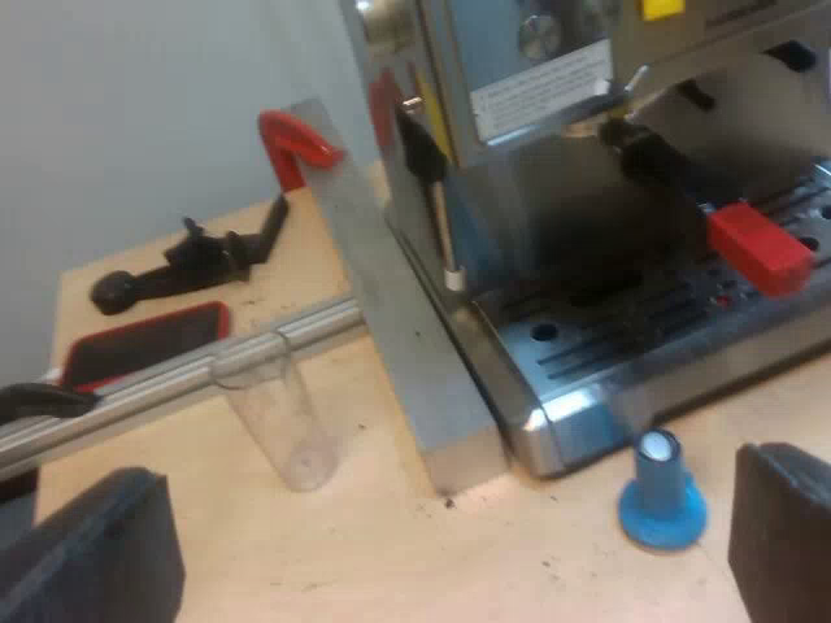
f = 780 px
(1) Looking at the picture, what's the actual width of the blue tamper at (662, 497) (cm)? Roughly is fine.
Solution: 4 cm
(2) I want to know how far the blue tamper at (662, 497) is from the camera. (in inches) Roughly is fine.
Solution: 17 in
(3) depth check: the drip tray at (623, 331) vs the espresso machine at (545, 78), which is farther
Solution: the drip tray
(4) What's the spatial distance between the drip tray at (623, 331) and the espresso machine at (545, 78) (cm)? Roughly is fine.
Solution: 21 cm
